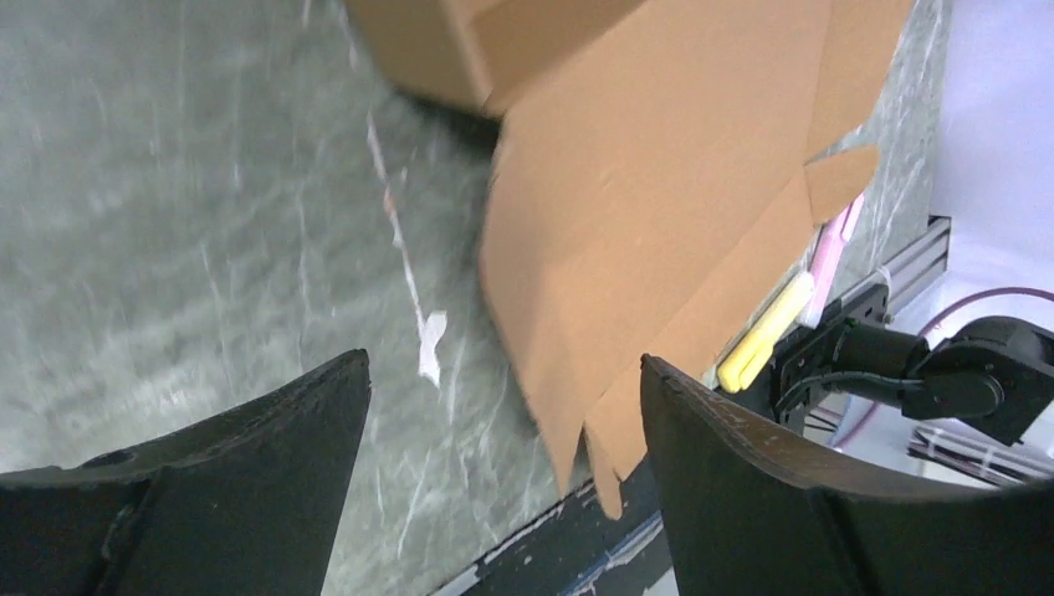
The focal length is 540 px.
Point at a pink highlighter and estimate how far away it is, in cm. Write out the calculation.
Position in the image: (835, 235)
Opposite edges: (802, 325), (847, 206)
Size in pixels = √((847 − 802)² + (325 − 206)²) = 127 px
Real size ≈ 10.0 cm
Distance = focal length × real size / size in pixels = 540 × 10.0 / 127 = 42.5 cm
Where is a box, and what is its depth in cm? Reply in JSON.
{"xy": [664, 195], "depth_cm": 25.6}
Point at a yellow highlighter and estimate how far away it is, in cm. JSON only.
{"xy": [741, 366], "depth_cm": 37.1}
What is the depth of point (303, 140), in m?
0.185
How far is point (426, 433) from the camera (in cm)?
24.0
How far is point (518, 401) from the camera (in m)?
0.270
